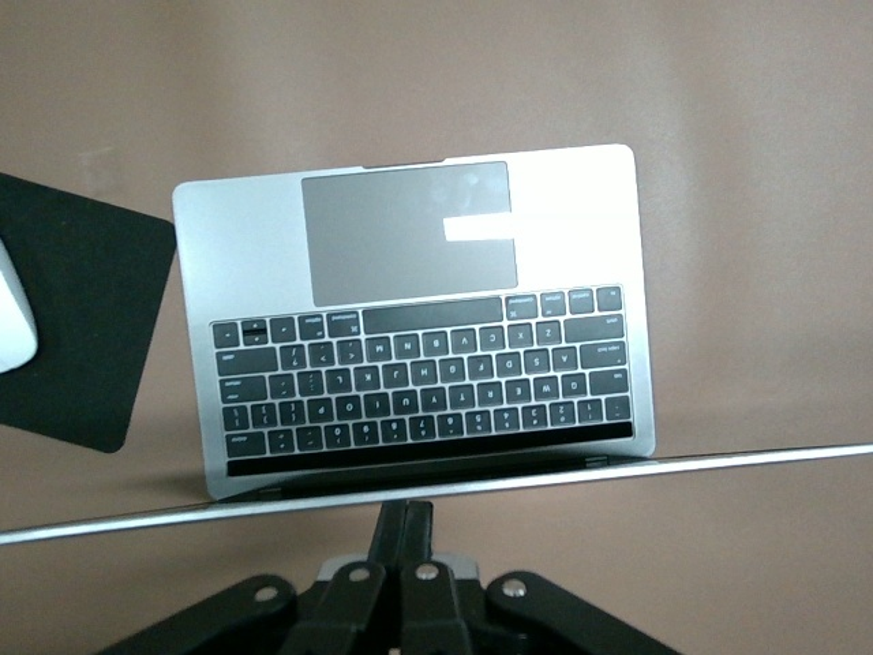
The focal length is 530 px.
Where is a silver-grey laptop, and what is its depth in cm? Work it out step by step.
Location: (413, 326)
Opposite edges: (192, 348), (644, 307)
Apparent size = √((644 − 192)² + (348 − 307)²) = 454 px
Actual size ≈ 30.2 cm
Distance = focal length × actual size ÷ apparent size = 530 × 30.2 ÷ 454 = 35.3 cm
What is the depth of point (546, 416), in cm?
35.4
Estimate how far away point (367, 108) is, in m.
0.35
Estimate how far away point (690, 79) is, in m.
0.35
